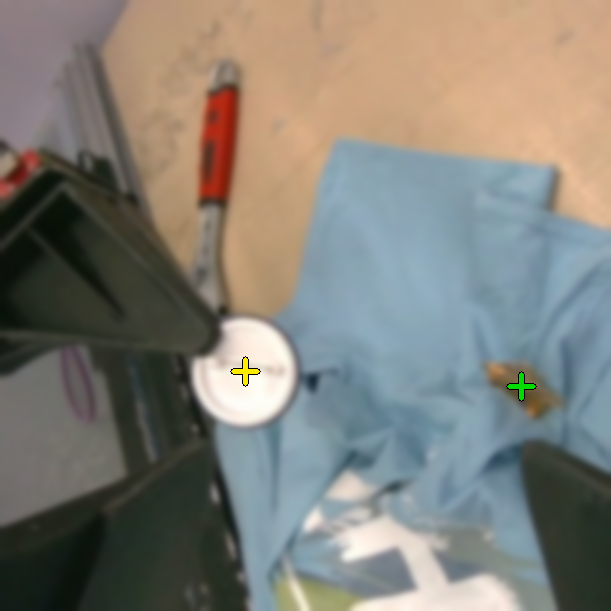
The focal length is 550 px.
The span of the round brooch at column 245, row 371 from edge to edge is 1.5 inches.
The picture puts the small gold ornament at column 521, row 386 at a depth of 10.7 inches.
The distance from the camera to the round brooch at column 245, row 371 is 8.4 inches.
